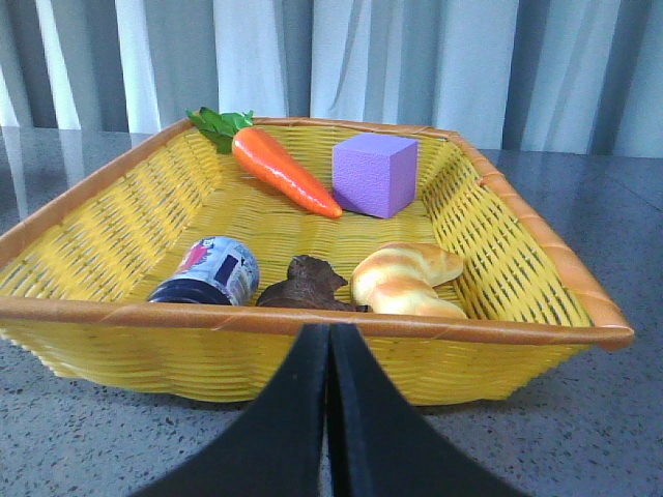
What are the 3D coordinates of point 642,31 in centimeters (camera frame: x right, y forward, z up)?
(41.9, 68.4, 27.3)

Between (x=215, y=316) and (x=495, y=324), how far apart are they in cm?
11.0

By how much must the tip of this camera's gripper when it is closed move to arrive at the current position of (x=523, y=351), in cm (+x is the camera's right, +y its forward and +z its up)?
(7.9, 9.9, -1.6)

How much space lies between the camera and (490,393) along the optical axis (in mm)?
255

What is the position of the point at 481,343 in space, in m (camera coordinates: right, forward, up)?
(0.061, 0.205, -0.043)

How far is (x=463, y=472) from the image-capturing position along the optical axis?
0.059 m

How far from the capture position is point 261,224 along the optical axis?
1.470ft

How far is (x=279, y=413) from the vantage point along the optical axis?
0.249 ft

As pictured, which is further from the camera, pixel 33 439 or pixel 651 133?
pixel 651 133

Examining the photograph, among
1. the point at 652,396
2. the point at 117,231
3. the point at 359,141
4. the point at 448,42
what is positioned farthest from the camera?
the point at 448,42

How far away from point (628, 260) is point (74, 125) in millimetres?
749

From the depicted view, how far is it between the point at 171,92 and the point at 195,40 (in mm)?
83

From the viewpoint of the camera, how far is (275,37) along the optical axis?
27.63 inches

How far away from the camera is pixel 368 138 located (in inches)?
19.12

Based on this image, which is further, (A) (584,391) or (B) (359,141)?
(B) (359,141)

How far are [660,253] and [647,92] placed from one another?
0.366m

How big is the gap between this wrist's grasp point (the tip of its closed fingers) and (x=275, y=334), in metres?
0.090

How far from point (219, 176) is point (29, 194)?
0.650ft

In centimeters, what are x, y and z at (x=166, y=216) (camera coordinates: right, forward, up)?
(-12.9, 40.8, 1.6)

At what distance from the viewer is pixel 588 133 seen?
724 millimetres

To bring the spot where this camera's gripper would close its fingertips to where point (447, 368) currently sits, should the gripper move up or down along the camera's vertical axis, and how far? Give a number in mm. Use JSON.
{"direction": "down", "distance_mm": 26}

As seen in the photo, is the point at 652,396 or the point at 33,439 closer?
the point at 33,439

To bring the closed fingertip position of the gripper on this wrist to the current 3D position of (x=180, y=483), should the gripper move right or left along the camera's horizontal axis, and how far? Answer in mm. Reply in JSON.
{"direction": "left", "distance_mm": 20}

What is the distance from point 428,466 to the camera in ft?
0.198

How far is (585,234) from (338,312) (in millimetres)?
359

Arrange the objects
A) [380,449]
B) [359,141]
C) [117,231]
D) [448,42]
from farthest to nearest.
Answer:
1. [448,42]
2. [359,141]
3. [117,231]
4. [380,449]

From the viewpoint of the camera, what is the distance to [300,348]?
0.098m
